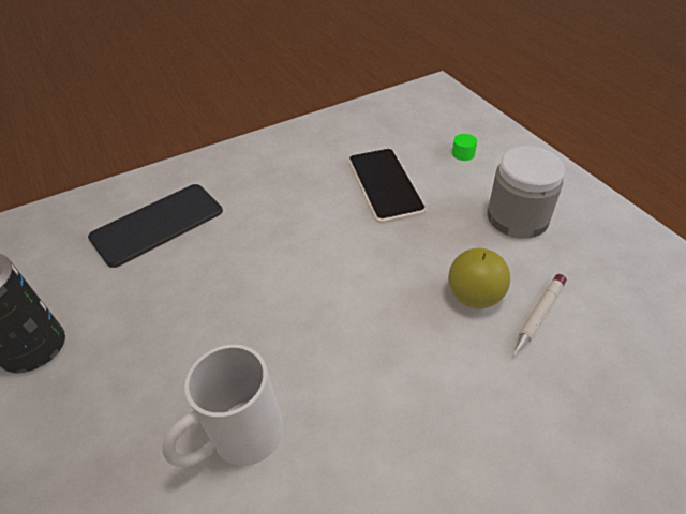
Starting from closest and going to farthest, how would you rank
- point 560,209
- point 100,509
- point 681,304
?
point 100,509
point 681,304
point 560,209

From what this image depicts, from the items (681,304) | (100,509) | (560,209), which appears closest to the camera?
(100,509)

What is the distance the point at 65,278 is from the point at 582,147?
2.014m

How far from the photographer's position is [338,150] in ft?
2.649

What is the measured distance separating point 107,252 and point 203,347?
199mm

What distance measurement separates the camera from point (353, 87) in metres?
2.463

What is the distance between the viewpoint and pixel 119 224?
2.300 feet

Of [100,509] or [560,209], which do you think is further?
[560,209]

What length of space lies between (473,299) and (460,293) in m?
0.016

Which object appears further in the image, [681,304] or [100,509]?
[681,304]

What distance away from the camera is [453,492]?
1.492 feet

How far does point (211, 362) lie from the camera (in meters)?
0.456

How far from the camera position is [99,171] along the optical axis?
2.087 metres

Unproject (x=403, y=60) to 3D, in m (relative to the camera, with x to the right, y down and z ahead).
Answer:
(0.313, -1.011, 2.628)

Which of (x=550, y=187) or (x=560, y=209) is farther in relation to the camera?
(x=560, y=209)

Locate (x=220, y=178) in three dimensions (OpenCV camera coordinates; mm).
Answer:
(-179, -116, 772)

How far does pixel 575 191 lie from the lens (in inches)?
28.36

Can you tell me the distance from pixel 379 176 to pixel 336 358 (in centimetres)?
30.4

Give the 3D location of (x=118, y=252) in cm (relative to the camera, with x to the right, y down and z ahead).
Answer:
(-27.9, -0.6, 66.6)

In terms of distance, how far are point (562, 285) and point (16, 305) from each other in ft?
1.873

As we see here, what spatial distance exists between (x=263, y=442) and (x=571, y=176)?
573mm

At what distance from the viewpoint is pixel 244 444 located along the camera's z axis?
451 mm

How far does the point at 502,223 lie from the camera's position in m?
0.652
